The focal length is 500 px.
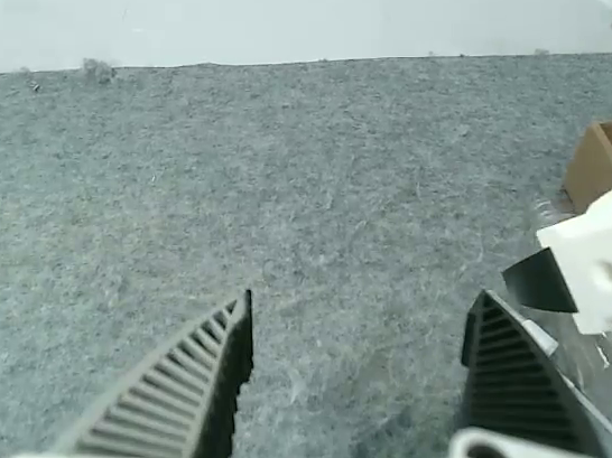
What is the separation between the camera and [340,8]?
0.399 m

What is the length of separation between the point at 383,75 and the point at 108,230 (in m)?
0.222

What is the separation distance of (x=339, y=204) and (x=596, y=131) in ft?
0.474

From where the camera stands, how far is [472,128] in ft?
1.082

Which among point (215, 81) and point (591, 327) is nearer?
point (591, 327)

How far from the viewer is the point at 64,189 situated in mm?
305

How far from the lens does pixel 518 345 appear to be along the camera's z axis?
10.7cm

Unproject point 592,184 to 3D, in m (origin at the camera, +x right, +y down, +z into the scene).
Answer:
(0.156, -0.024, 0.276)

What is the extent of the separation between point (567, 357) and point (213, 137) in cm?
23.6

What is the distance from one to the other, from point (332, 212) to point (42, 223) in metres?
0.165

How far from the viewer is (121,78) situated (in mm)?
373

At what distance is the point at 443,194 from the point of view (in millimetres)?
293

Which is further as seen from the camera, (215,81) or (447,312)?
(215,81)

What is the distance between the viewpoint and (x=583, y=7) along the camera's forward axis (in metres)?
0.399

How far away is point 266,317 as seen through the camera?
9.76 inches

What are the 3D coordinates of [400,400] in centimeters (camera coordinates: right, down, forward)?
(4.1, 7.5, 22.3)

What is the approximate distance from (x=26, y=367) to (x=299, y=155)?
18.6cm

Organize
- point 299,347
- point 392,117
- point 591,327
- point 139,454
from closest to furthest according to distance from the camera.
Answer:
1. point 139,454
2. point 591,327
3. point 299,347
4. point 392,117

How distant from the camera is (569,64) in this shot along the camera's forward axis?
37.7 cm

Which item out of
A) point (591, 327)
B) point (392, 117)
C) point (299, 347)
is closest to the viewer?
point (591, 327)

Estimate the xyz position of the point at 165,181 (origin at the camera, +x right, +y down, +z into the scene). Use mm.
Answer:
(-85, -28, 305)

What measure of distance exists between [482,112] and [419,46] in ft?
0.335

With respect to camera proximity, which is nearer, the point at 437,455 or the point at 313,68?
the point at 437,455
